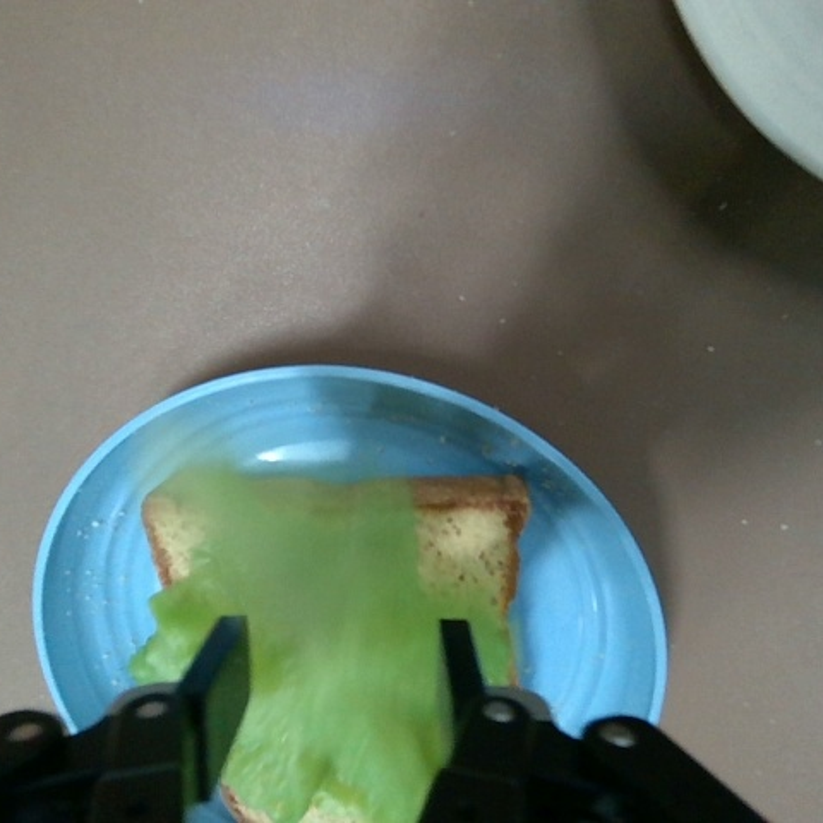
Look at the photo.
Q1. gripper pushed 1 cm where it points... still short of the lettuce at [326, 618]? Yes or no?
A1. Yes.

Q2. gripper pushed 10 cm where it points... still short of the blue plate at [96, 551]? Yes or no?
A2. No.

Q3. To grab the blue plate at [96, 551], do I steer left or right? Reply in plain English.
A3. The blue plate at [96, 551] is positioned to the gripper's left.

